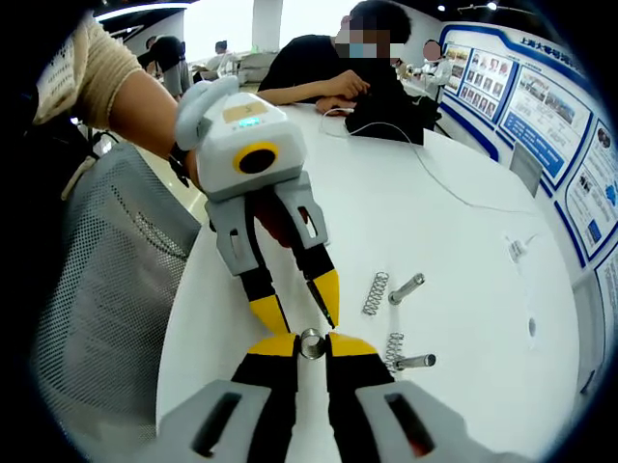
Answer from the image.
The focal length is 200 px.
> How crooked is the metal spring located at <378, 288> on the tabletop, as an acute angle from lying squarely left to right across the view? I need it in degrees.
62°
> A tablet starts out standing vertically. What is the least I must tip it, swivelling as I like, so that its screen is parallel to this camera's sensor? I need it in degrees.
53°
